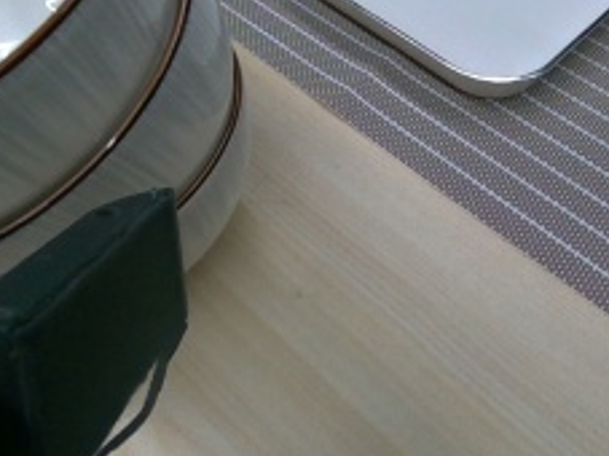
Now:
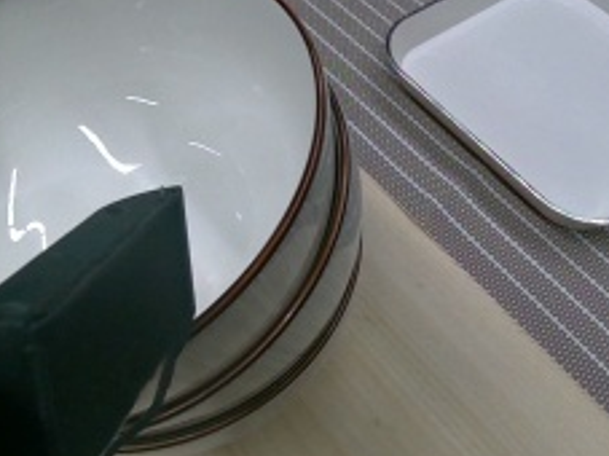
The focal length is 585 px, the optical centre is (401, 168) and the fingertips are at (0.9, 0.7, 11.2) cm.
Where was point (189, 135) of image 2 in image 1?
[49, 3]
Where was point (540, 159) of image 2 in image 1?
[451, 37]
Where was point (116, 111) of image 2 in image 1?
out of view
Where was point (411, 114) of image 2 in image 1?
[322, 14]
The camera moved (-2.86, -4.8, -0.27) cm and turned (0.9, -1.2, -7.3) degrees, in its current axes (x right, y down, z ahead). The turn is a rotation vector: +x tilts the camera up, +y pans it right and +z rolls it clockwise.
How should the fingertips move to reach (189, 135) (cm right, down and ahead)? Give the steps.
Same point in image 1: (49, 3)
Lens distortion: small
Corrected for the turn = (49, 3) rotated by (-0.9, 1.2, 7.3) degrees = (90, -27)
Shift in y = -27 - 135 = -162 px
Pixels from centre = -27 - 168 = -195 px
Depth = (focal length * move down - pixels from centre * move ahead) / shift = (585 * (-4.8) - (-195) * (-0.27)) / (-162) = (-2808 - 52.65) / (-162) = -2860.65 / (-162) = 17.7 cm
Right of the camera = (x - centre x) * depth / focal length = (189 - 401) * 17.7 / 585 = -6.4 cm
Down from the camera = (y - centre y) * depth / focal length = (135 - 168) * 17.7 / 585 = -1.0 cm
From the fingertips = (right, down, depth) - fingertips = (-6.4, -1.0, 17.7) - (0.9, 0.7, 11.2) = (-7.3, -1.7, 6.5) cm
Would closing now pinch that exact spot? no
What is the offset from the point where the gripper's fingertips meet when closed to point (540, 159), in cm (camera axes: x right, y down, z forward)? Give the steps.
Same point in image 1: (451, 37)
Lens distortion: small
Corrected for the turn = (451, 37) rotated by (-0.9, 1.2, 7.3) degrees = (479, 54)
Shift in y = 54 - 159 = -105 px
Pixels from centre = 54 - 168 = -114 px
Depth = (focal length * move down - pixels from centre * move ahead) / shift = (585 * (-4.8) - (-114) * (-0.27)) / (-105) = (-2808 - 30.78) / (-105) = -2838.78 / (-105) = 27.0 cm
Right of the camera = (x - centre x) * depth / focal length = (540 - 401) * 27.0 / 585 = 6.4 cm
Down from the camera = (y - centre y) * depth / focal length = (159 - 168) * 27.0 / 585 = -0.4 cm
From the fingertips = (right, down, depth) - fingertips = (6.4, -0.4, 27.0) - (0.9, 0.7, 11.2) = (5.5, -1.1, 15.8) cm
Would closing now pinch that exact spot? no
